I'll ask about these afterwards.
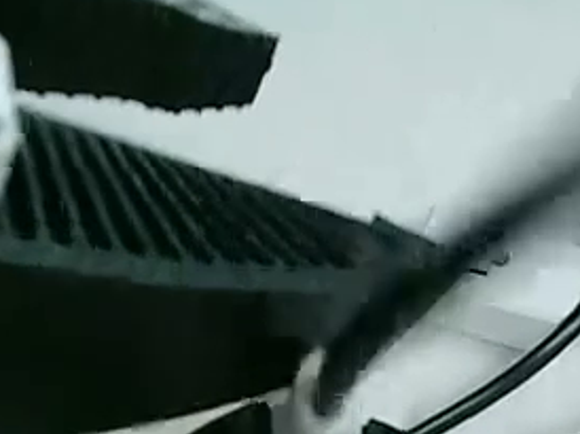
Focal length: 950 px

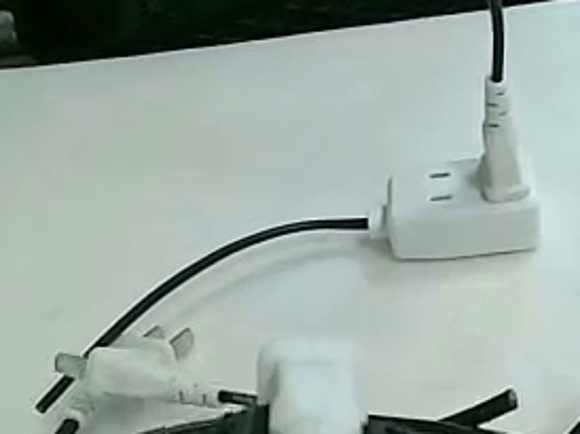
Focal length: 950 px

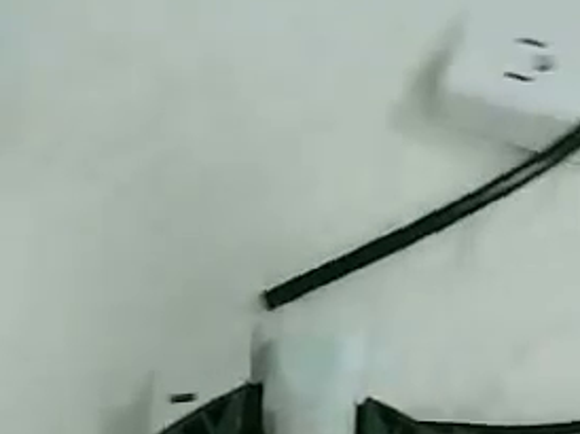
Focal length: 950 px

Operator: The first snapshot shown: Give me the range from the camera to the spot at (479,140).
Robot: 313 mm
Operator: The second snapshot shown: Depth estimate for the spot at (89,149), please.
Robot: 404 mm
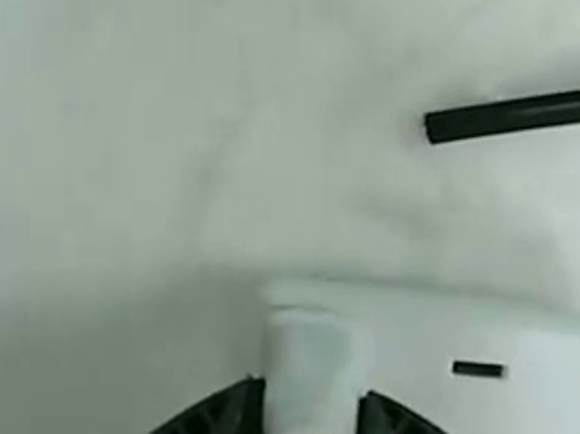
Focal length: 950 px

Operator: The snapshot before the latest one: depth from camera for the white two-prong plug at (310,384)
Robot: 133 mm
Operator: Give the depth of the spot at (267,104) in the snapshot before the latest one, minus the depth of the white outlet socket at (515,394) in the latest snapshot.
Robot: 138 mm
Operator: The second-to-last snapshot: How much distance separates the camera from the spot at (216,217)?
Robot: 263 mm
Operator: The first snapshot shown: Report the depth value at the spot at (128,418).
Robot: 87 mm
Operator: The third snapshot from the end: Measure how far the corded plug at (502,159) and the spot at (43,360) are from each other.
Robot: 161 mm
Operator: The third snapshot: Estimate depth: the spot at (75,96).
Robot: 293 mm
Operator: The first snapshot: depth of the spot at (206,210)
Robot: 97 mm
